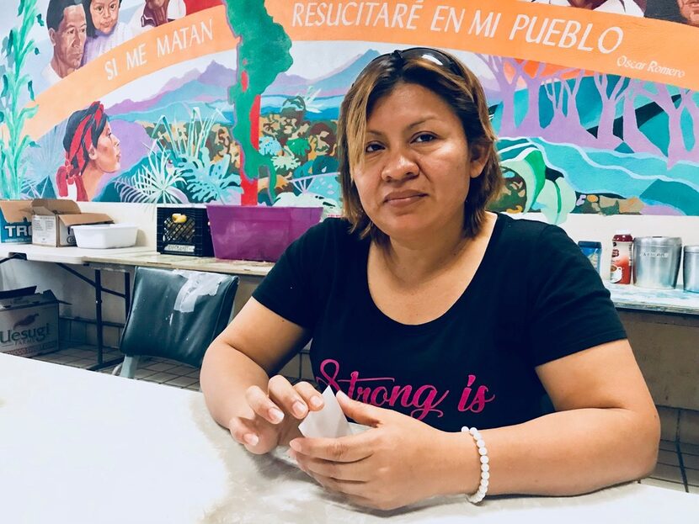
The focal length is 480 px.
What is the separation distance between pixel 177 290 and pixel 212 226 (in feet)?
4.05

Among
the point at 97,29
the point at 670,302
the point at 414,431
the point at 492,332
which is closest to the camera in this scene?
the point at 414,431

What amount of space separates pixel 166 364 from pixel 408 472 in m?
3.12

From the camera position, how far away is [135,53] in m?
3.44

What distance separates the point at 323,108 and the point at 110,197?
6.02 feet

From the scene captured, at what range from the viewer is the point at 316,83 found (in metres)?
2.86

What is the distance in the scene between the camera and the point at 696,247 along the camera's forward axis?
1.97 metres

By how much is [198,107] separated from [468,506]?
124 inches

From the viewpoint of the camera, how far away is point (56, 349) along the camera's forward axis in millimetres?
3604

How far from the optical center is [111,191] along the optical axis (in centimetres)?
357

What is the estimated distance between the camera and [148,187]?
11.2 ft

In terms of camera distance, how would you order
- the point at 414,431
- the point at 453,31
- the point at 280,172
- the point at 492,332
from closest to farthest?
1. the point at 414,431
2. the point at 492,332
3. the point at 453,31
4. the point at 280,172

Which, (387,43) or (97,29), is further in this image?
(97,29)

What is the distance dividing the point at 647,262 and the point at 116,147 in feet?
11.3

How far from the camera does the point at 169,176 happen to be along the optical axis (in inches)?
131

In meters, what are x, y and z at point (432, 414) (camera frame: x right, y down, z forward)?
(0.16, 0.29, 0.93)

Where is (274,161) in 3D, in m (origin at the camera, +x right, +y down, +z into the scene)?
(-0.46, -0.63, 2.97)

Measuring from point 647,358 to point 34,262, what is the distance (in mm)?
4463

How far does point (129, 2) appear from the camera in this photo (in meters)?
3.44

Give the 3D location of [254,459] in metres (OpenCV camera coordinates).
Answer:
(-0.14, 0.30, 0.73)

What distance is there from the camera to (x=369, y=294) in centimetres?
102

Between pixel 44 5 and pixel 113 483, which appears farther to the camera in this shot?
pixel 44 5
